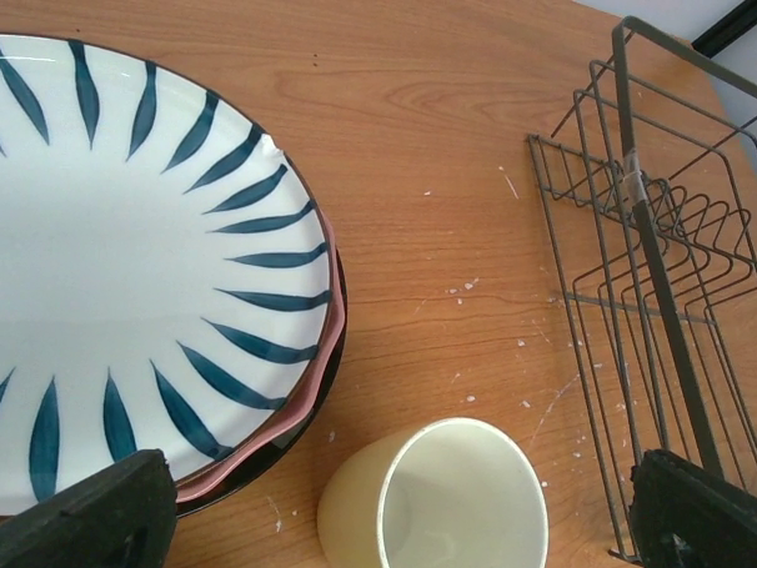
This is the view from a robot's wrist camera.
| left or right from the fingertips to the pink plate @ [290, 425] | Left |
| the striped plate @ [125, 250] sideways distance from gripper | Left: 11.8 cm |
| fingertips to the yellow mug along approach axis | 12.2 cm |
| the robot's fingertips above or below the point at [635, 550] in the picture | Above |
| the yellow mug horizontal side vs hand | Right |
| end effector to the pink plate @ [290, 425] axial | 9.3 cm |
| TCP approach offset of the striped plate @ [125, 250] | 12.3 cm |
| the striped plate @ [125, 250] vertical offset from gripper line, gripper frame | Up: 0.5 cm |
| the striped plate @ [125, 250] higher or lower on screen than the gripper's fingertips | Higher |
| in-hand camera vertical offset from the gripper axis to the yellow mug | Down: 15.0 cm |
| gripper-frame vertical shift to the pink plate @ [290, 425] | Down: 6.2 cm |
